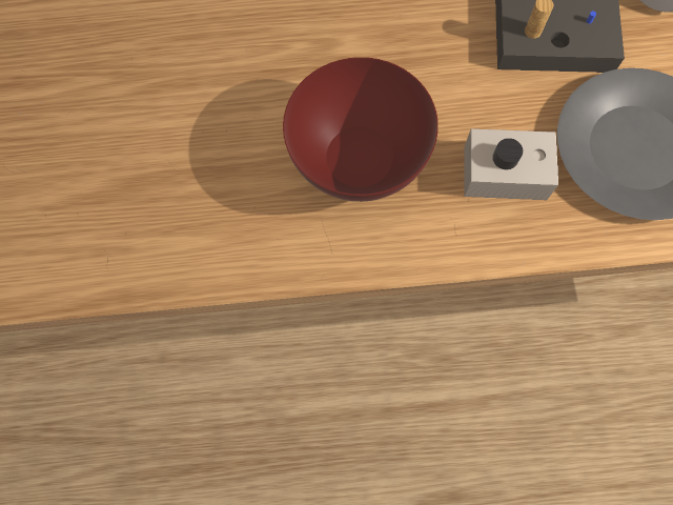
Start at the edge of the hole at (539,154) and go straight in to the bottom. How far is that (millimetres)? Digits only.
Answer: 4
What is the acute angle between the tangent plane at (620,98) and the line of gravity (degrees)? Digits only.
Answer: 63
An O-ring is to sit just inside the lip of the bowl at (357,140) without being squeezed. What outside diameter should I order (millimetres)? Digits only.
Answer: 132
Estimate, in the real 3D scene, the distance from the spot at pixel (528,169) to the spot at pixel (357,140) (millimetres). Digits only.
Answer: 162
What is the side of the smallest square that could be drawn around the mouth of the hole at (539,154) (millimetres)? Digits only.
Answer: 12
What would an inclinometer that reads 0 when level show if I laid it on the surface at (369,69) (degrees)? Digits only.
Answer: 78
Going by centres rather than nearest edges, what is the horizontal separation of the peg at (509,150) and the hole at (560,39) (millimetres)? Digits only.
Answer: 146
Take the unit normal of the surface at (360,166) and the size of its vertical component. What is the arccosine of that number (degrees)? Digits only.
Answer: 0
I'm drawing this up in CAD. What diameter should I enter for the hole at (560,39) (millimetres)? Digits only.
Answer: 18
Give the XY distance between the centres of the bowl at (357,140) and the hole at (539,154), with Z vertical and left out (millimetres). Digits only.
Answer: 161
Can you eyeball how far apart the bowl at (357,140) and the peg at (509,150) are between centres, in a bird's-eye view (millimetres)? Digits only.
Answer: 131
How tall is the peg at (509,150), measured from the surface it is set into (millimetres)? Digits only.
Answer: 15
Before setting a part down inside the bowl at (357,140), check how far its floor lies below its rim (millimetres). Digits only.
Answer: 63
